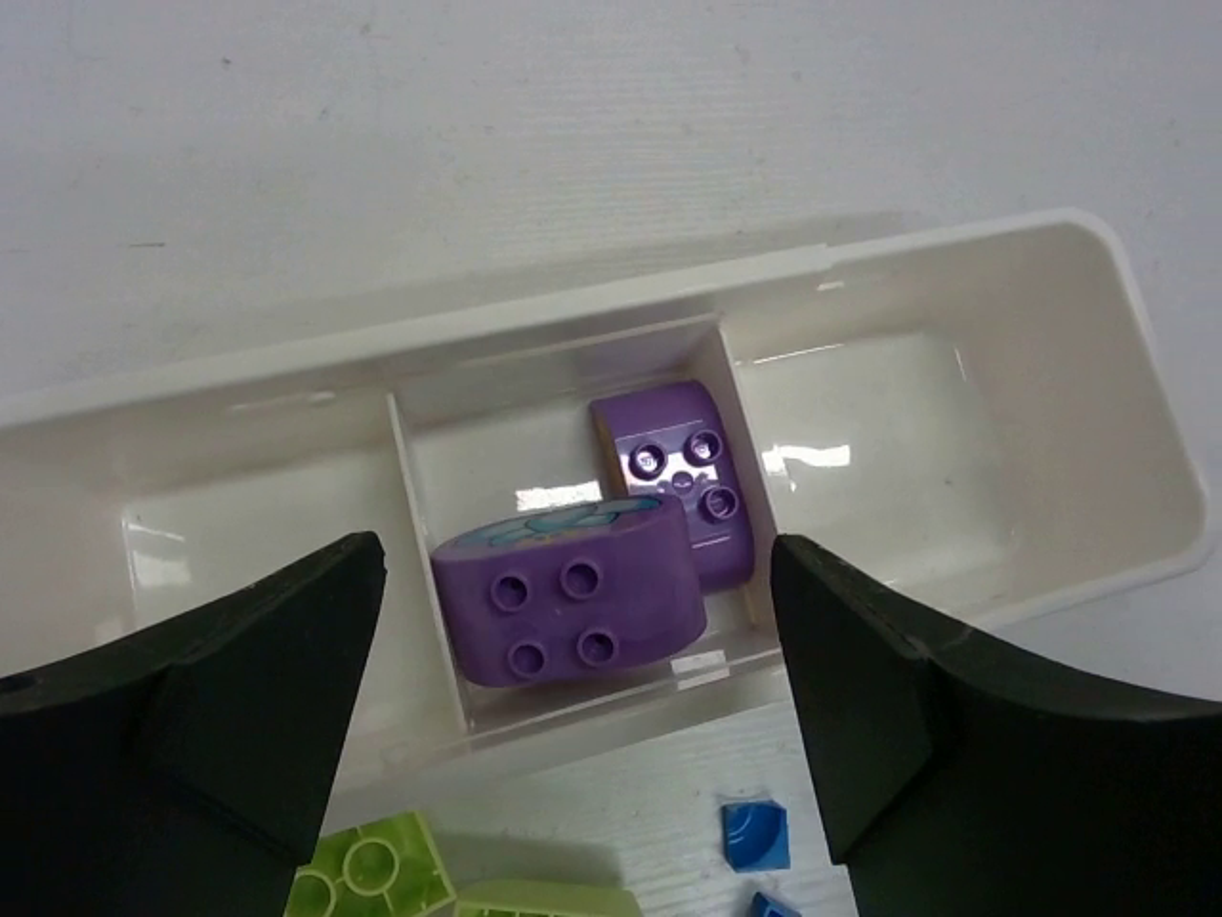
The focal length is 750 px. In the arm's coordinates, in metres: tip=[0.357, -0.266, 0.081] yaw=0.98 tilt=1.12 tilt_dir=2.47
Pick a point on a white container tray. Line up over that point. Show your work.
White container tray: pixel (944, 405)
Spot straight below the gripper: (578, 558)
Offset right in the picture: about 0.127 m
Offset up in the picture: about 0.058 m
Picture right, in the arm's axes = (cos(yaw), sin(yaw)) = (cos(0.98), sin(0.98)) = (0.557, 0.830)
Picture up, in the arm's axes = (-sin(yaw), cos(yaw)) = (-0.830, 0.557)
Move = offset right * picture right + offset up * picture up = 0.127 * (0.557, 0.830) + 0.058 * (-0.830, 0.557) = (0.023, 0.138) m
Target = tip + move = (0.357, -0.266) + (0.023, 0.138) = (0.380, -0.128) m
Distance to move = sqrt(0.023^2 + 0.138^2) = 0.140 m
Lined up before moving (within 0.02 m)? 0.140 >= 0.02, so no
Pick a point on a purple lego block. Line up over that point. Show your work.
Purple lego block: pixel (575, 591)
Spot straight below the gripper: (578, 558)
Offset right in the picture: about -0.001 m
Offset up in the picture: about -0.006 m
Picture right, in the arm's axes = (cos(yaw), sin(yaw)) = (cos(0.98), sin(0.98)) = (0.557, 0.830)
Picture up, in the arm's axes = (-sin(yaw), cos(yaw)) = (-0.830, 0.557)
Move = offset right * picture right + offset up * picture up = -0.001 * (0.557, 0.830) + (-0.006) * (-0.830, 0.557) = (0.004, -0.004) m
Target = tip + move = (0.357, -0.266) + (0.004, -0.004) = (0.361, -0.270) m
Distance to move = sqrt(0.004^2 + (-0.004)^2) = 0.006 m
Lined up before moving (within 0.02 m)? 0.006 < 0.02, so yes
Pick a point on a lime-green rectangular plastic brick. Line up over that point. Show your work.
Lime-green rectangular plastic brick: pixel (371, 870)
Spot straight below the gripper: (578, 558)
Offset right in the picture: about -0.047 m
Offset up in the picture: about -0.072 m
Picture right, in the arm's axes = (cos(yaw), sin(yaw)) = (cos(0.98), sin(0.98)) = (0.557, 0.830)
Picture up, in the arm's axes = (-sin(yaw), cos(yaw)) = (-0.830, 0.557)
Move = offset right * picture right + offset up * picture up = -0.047 * (0.557, 0.830) + (-0.072) * (-0.830, 0.557) = (0.034, -0.079) m
Target = tip + move = (0.357, -0.266) + (0.034, -0.079) = (0.391, -0.345) m
Distance to move = sqrt(0.034^2 + (-0.079)^2) = 0.086 m
Lined up before moving (within 0.02 m)? 0.086 >= 0.02, so no
